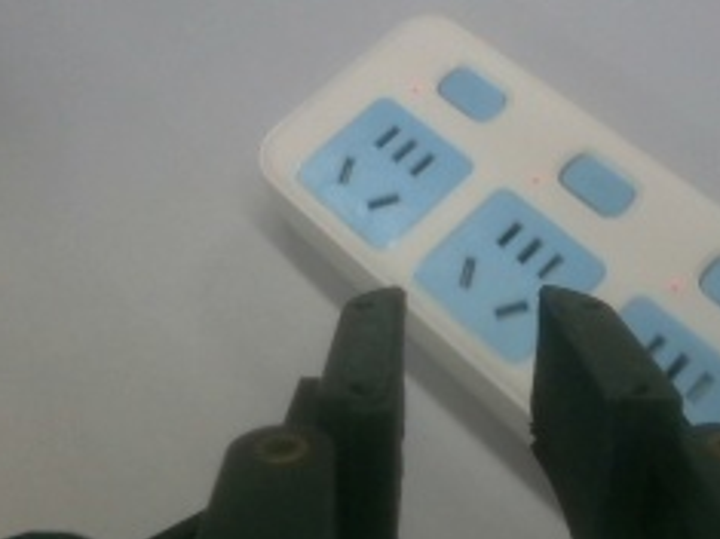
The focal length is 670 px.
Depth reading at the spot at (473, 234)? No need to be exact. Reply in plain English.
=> The depth of the spot at (473, 234) is 0.16 metres.
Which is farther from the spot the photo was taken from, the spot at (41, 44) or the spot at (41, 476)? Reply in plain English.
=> In this photo, of the spot at (41, 44) and the spot at (41, 476), the more distant one is the spot at (41, 44).
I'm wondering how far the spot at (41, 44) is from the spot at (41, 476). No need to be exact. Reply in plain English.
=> A string stretched from the spot at (41, 476) to the spot at (41, 44) would measure 0.15 metres.
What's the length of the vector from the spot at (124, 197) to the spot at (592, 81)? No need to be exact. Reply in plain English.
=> The spot at (124, 197) and the spot at (592, 81) are 0.15 metres apart.
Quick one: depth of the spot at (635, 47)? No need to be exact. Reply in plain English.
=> Along the camera's viewing axis, the spot at (635, 47) is 0.21 metres out.
